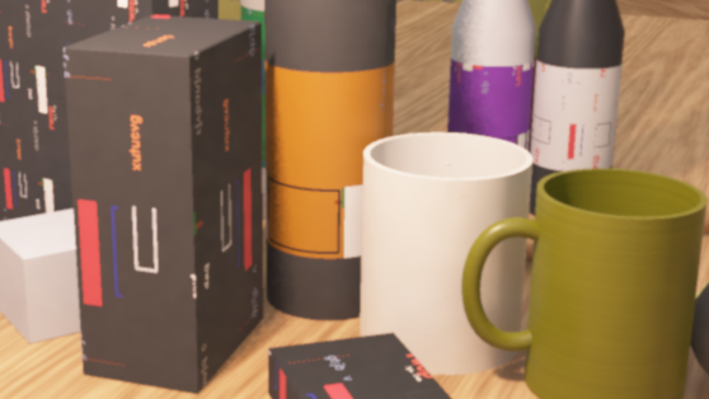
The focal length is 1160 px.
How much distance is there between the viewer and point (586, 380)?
583mm

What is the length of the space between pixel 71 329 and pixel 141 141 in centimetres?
15.5

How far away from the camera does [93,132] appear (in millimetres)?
569

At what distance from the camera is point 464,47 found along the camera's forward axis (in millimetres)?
839

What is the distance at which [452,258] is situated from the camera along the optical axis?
60.8 cm

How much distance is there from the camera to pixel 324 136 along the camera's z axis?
0.654 meters

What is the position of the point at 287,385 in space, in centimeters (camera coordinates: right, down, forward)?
(-3.2, 9.0, 56.2)

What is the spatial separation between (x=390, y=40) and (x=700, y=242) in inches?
7.93

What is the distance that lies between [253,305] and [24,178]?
0.645 feet

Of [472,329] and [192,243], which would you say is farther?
[472,329]

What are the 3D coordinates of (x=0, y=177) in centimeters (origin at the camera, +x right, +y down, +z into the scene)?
(-23.9, -1.5, 77.0)

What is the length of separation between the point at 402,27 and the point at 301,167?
0.996 metres

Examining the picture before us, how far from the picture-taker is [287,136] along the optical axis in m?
0.662

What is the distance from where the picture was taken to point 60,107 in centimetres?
71.9

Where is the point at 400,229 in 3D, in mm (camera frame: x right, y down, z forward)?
(24, 16, 612)

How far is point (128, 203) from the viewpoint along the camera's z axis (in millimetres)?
576

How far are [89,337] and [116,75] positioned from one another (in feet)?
0.475

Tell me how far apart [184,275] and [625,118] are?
68.7 cm

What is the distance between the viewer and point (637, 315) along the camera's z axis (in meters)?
0.568
